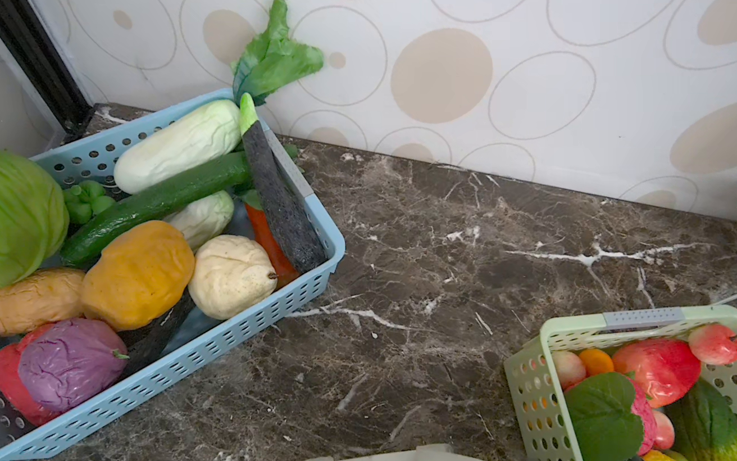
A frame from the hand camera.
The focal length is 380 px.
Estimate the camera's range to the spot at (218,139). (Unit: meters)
Approx. 0.353 m

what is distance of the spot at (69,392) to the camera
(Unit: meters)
Approx. 0.217 m

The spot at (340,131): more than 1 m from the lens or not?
No

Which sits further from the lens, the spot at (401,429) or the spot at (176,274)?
The spot at (401,429)

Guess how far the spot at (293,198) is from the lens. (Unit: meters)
Approx. 0.340 m

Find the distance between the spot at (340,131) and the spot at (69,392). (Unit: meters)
Approx. 0.375 m

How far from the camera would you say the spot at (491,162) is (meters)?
Approx. 0.509 m

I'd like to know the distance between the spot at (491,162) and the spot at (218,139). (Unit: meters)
Approx. 0.337 m

